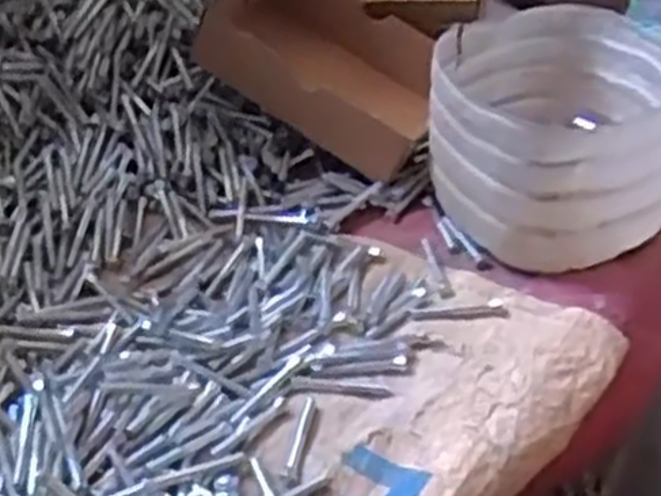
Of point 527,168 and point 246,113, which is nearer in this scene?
point 527,168

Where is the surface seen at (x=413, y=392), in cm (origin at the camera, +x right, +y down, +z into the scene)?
(4.9, 8.7, 58.9)

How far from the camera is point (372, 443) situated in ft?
1.830

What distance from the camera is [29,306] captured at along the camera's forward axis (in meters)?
0.651

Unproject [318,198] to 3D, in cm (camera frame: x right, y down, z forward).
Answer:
(-1.0, -3.8, 74.4)

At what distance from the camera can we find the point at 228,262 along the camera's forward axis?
68.2cm

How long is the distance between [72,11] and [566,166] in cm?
43.9

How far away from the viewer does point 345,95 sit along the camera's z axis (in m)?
0.749

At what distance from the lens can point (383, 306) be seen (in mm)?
640

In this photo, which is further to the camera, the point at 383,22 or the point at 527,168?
the point at 383,22

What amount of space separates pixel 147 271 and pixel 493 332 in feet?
0.794

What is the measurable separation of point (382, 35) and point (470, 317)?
307 mm

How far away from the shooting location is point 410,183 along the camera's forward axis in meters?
0.753

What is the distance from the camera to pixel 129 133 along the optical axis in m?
0.767

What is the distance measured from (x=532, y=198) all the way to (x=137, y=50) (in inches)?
14.59

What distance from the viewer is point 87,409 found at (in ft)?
1.788

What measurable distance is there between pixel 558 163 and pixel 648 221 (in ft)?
0.326

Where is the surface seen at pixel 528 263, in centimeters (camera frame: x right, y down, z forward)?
(13.5, 1.1, 67.6)

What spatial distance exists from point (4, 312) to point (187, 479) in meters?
0.201

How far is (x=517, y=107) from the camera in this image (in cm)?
77.4

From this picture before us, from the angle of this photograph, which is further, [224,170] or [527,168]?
[224,170]
